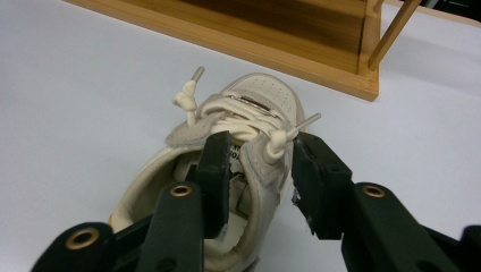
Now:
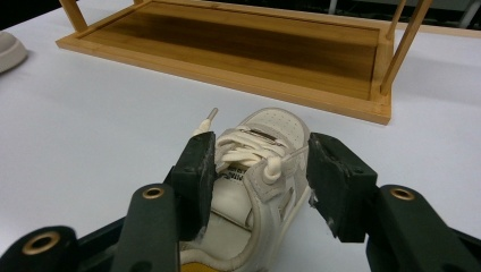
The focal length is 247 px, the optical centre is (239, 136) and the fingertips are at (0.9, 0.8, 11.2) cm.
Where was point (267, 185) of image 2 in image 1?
[268, 165]
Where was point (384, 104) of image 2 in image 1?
[371, 80]
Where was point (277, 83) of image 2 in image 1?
[263, 47]
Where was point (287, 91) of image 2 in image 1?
[273, 57]
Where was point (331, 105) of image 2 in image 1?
[319, 77]
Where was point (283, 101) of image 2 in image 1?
[268, 68]
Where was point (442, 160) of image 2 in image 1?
[423, 140]
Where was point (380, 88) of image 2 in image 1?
[368, 63]
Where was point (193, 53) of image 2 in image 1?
[165, 3]
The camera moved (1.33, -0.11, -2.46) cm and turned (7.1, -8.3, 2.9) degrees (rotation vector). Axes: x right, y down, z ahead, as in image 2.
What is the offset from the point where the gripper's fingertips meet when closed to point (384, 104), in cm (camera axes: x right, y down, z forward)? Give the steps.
Match in image 1: (371, 80)
Lens distortion: small
With the camera's turn undone = (371, 80) rotated by (-7.1, 8.3, -2.9) degrees = (415, 100)
Parallax in x = 415 - 384 = 31 px
Pixels from centre = 415 - 239 = 176 px
Depth = (focal length · move right - pixels from centre · move ahead) / parallax = (247 · 1.33 - 176 · (-2.46)) / 31 = (328.51 - (-432.96)) / 31 = 761.47 / 31 = 24.6 cm
Right of the camera = (x - centre x) · depth / focal length = (384 - 239) · 24.6 / 247 = 14.4 cm
Down from the camera = (y - centre y) · depth / focal length = (104 - 136) · 24.6 / 247 = -3.2 cm
From the fingertips = (right, down, depth) - fingertips = (14.4, -3.2, 24.6) - (0.9, 0.8, 11.2) = (13.5, -4.0, 13.4) cm
Between the fingers? no
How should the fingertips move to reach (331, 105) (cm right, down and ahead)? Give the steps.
Match in image 1: (319, 77)
Lens distortion: small
With the camera's turn undone = (319, 77) rotated by (-7.1, 8.3, -2.9) degrees = (356, 101)
Parallax in x = 356 - 331 = 25 px
Pixels from centre = 356 - 239 = 117 px
Depth = (focal length · move right - pixels from centre · move ahead) / parallax = (247 · 1.33 - 117 · (-2.46)) / 25 = (328.51 - (-287.82)) / 25 = 616.33 / 25 = 24.7 cm
Right of the camera = (x - centre x) · depth / focal length = (331 - 239) · 24.7 / 247 = 9.2 cm
Down from the camera = (y - centre y) · depth / focal length = (105 - 136) · 24.7 / 247 = -3.1 cm
From the fingertips = (right, down, depth) - fingertips = (9.2, -3.1, 24.7) - (0.9, 0.8, 11.2) = (8.3, -3.9, 13.5) cm
Between the fingers? no
